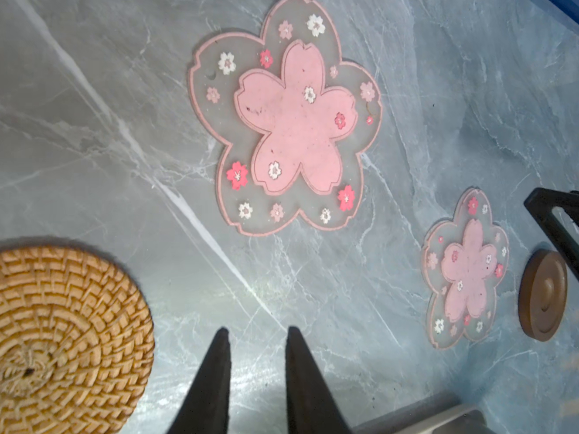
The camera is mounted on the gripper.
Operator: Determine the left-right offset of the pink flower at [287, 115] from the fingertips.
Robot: Roughly 2.2 centimeters right.
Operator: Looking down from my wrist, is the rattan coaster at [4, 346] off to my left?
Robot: Yes
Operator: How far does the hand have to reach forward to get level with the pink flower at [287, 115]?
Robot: Around 13.4 centimeters to go.
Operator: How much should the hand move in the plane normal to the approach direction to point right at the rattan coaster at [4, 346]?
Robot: Shift 11.2 centimeters left and 3.4 centimeters down.
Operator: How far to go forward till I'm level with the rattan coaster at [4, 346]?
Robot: Looks like 2.5 centimeters.
